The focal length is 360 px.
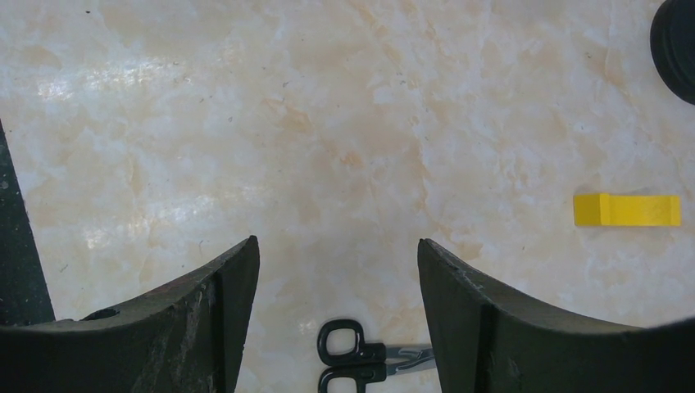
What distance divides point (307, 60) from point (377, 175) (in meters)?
0.098

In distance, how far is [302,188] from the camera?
0.821 ft

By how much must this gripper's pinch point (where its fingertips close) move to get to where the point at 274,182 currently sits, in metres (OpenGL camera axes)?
(-0.047, 0.032, -0.098)

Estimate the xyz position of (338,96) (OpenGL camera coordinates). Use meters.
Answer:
(-0.007, 0.076, -0.260)

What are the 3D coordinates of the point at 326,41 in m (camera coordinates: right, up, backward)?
(-0.016, 0.117, -0.262)

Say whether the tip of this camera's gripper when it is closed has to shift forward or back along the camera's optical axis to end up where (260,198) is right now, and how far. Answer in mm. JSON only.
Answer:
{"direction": "forward", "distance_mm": 95}

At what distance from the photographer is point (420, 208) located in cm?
26.5

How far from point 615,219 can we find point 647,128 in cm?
9.8

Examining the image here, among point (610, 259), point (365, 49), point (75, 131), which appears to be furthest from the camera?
point (610, 259)

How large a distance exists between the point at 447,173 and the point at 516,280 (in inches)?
3.93

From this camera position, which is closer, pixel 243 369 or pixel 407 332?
pixel 243 369

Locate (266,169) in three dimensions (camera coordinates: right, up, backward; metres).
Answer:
(-0.056, 0.021, -0.247)

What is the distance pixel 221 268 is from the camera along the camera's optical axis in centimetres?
10.6

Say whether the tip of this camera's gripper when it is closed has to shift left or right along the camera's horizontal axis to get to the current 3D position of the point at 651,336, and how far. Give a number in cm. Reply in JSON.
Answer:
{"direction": "right", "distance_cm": 4.0}

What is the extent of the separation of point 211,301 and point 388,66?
22.7 centimetres

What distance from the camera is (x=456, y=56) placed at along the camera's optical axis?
28.0cm

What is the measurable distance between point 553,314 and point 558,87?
28.5cm

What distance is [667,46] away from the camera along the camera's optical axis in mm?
307

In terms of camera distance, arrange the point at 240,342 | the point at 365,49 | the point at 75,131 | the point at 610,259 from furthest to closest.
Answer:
the point at 610,259, the point at 365,49, the point at 75,131, the point at 240,342

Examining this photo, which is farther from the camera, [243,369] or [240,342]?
[243,369]

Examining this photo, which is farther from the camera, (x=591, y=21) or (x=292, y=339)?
(x=591, y=21)

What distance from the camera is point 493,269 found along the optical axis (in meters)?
0.272

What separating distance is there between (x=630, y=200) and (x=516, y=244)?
0.103m

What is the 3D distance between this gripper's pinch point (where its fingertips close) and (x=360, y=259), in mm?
108

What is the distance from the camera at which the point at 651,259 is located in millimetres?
300

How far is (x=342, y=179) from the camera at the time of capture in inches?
10.08

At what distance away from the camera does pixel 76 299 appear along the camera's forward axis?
21.9 cm
